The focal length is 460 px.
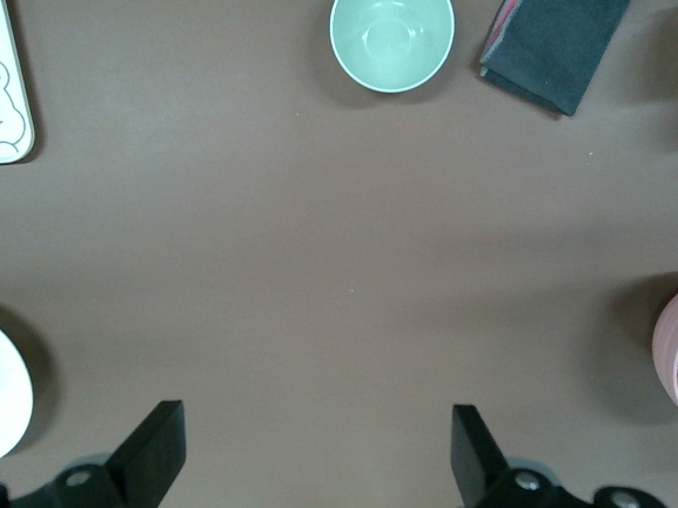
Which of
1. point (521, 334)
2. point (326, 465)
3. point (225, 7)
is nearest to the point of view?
point (225, 7)

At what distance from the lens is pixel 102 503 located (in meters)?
0.10

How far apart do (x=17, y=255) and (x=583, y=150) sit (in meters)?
0.67

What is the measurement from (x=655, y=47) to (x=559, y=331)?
33.4 centimetres

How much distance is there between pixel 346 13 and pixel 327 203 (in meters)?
0.20

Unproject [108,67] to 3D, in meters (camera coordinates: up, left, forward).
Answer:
(0.205, 0.253, 0.501)

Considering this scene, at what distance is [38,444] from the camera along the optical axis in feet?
1.97

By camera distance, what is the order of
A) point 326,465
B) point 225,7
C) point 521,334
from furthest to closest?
1. point 326,465
2. point 521,334
3. point 225,7

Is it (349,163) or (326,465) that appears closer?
(349,163)

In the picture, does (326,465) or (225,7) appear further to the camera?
(326,465)

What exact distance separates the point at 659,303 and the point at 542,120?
265 mm

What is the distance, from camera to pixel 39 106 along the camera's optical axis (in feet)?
1.68

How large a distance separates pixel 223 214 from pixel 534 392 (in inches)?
17.18

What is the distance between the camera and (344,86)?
1.625 ft

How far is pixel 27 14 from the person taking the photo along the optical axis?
1.618 feet

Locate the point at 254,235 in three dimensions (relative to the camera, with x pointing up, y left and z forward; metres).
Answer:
(0.022, 0.098, 0.533)

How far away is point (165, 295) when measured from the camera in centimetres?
55.1

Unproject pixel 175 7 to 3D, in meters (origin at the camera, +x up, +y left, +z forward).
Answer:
(0.264, 0.175, 0.485)

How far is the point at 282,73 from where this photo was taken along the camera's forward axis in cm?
49.5

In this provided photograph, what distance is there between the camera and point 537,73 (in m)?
0.47

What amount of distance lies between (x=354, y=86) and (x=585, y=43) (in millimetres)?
247

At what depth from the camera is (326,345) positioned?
0.56 metres

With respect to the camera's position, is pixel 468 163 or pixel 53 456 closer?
pixel 468 163
